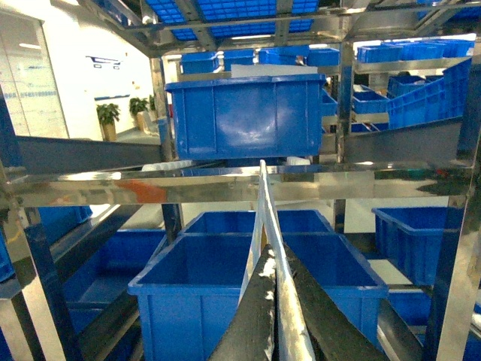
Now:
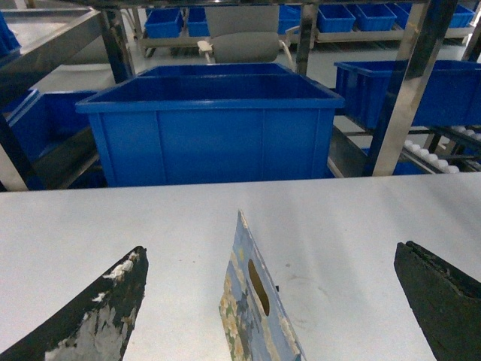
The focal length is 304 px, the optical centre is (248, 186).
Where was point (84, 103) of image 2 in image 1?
[134, 284]
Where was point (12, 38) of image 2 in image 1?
[87, 209]
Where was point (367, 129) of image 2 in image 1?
[416, 284]
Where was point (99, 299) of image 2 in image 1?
on the gripper
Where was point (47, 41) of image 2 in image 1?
[114, 210]
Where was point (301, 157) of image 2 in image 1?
hidden
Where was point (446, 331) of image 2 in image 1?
on the gripper
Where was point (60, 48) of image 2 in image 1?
[123, 213]
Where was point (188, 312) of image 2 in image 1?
out of view
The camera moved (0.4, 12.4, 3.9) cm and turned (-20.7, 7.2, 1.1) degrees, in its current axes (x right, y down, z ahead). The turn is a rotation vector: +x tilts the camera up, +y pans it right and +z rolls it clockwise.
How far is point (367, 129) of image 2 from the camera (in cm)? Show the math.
In image 1: (416, 284)
Lens distortion: small
Corrected for the turn = (416, 284) rotated by (20.7, -7.2, -1.1) degrees = (364, 166)
Parallax in y = 166 - 129 = 37 px
Pixels from centre = 166 - 186 = -20 px
Depth = (focal length · move down - pixels from centre · move ahead) / parallax = (304 · 12.4 - (-20) · 3.9) / 37 = (3769.6 - (-78)) / 37 = 3847.6 / 37 = 104.0 cm
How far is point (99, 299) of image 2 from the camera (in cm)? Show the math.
In image 1: it moves with the camera, so can't triangulate
Estimated depth ≈ 7.3 cm
